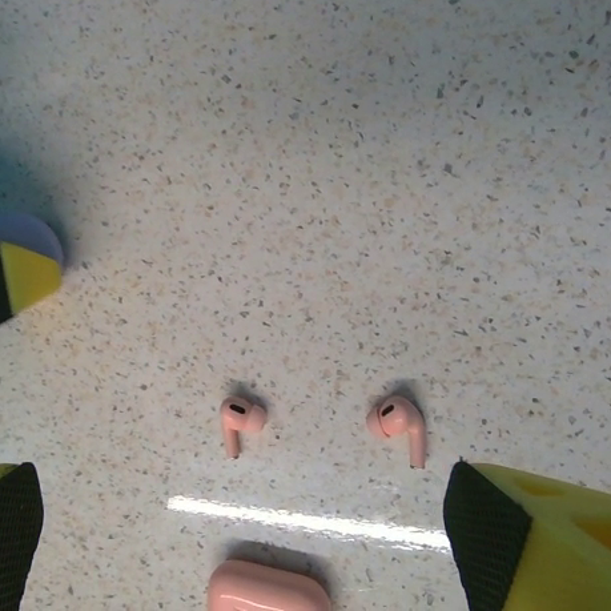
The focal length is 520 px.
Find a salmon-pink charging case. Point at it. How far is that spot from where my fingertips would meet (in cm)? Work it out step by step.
Where the fingertips would meet: at (241, 490), depth ≈ 9.3 cm
Salmon-pink charging case: at (241, 585), depth ≈ 24.6 cm
Forward = object depth − fingertip depth = 24.6 − 9.3 = 15.3 cm
Right of the fingertips ≈ 0.2 cm
Down from the fingertips ≈ 10.2 cm
Total distance = √(forward² + right² + down²) = √(15.3² + 0.2² + 10.2²) = 18.4 cm
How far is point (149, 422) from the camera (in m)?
0.28
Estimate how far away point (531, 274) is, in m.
0.20
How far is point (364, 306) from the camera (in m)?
0.23
